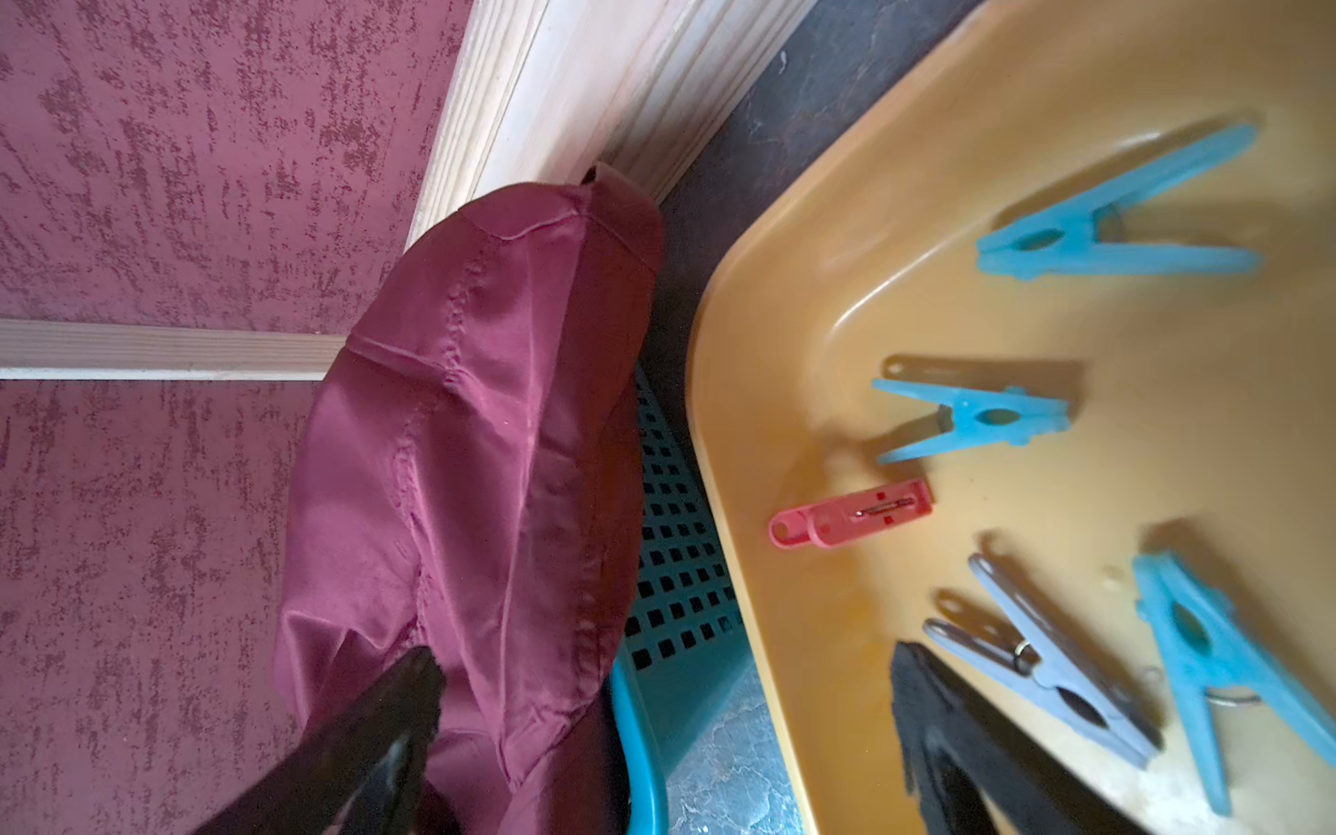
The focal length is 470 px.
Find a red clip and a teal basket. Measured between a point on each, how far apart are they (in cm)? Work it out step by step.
Red clip: pixel (828, 523), depth ≈ 14.4 cm
Teal basket: pixel (684, 656), depth ≈ 17.8 cm
Gap across the image ≈ 6.9 cm
Depth gap = 17.8 - 14.4 = 3.4 cm
Distance = √(gap across the image² + depth gap²) = √(6.9² + 3.4²) = 7.7 cm
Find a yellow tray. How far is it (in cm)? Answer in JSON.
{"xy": [1194, 459], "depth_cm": 11.9}
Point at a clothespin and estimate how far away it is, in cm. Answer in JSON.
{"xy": [1051, 241], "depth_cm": 13.6}
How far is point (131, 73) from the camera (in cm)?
38.8
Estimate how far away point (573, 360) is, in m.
0.154
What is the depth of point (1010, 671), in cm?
14.0
